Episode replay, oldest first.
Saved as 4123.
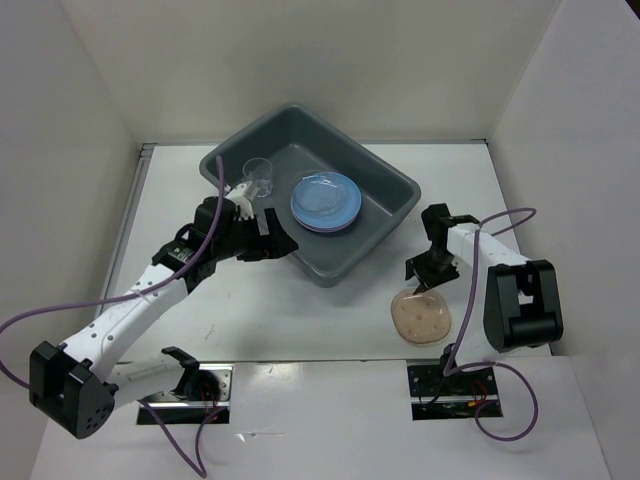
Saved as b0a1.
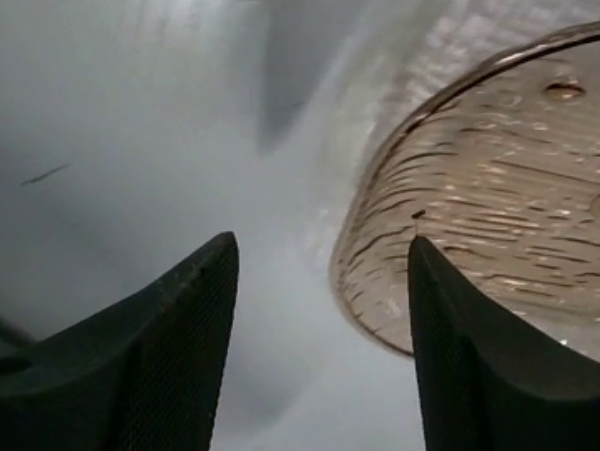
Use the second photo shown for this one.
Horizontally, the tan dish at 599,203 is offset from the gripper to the right.
